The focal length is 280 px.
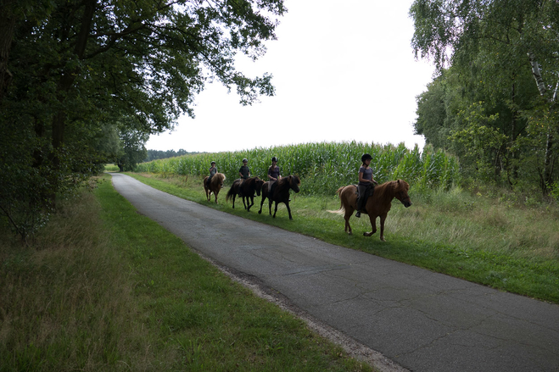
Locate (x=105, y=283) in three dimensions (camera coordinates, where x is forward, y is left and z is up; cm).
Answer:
(427, 262, -147)

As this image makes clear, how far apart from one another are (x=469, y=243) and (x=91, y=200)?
14.6 meters

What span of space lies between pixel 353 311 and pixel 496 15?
14.1 m

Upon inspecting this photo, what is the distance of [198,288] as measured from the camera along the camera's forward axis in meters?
4.54

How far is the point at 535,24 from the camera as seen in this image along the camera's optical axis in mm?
10820

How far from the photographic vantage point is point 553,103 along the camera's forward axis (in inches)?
402

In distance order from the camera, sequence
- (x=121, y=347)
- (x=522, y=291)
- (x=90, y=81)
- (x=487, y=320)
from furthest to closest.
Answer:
(x=90, y=81)
(x=522, y=291)
(x=487, y=320)
(x=121, y=347)

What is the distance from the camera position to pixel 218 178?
15.5m

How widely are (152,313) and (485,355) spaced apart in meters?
3.91

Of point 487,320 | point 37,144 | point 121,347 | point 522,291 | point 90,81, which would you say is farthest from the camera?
point 90,81

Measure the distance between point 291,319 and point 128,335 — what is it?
187 centimetres

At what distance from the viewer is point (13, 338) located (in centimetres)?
271

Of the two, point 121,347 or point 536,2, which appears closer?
point 121,347

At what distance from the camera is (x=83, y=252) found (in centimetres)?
544

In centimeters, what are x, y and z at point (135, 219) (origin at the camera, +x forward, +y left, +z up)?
(1032, 524, -120)

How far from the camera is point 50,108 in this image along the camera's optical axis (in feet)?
20.8

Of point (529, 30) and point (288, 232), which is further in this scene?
point (529, 30)

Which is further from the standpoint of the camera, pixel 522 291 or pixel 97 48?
pixel 97 48

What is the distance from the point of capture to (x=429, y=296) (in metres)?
4.55

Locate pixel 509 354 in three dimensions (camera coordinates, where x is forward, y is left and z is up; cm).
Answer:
(306, -248, -182)

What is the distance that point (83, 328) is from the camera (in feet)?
10.0

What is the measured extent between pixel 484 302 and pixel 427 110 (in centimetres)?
3386

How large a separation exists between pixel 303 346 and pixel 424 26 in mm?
16849
